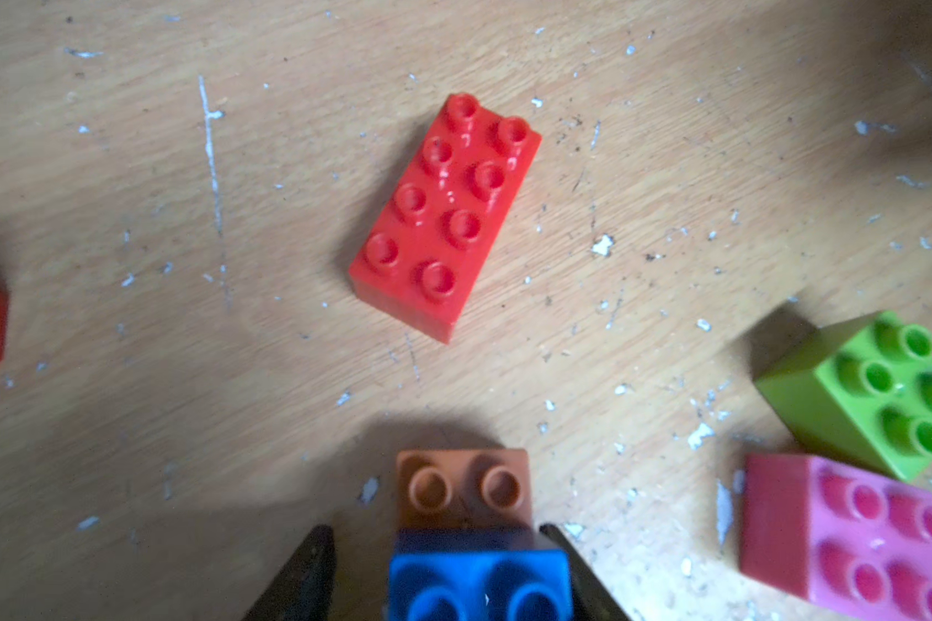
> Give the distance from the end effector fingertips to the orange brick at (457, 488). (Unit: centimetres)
~2.1 cm
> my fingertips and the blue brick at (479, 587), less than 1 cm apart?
no
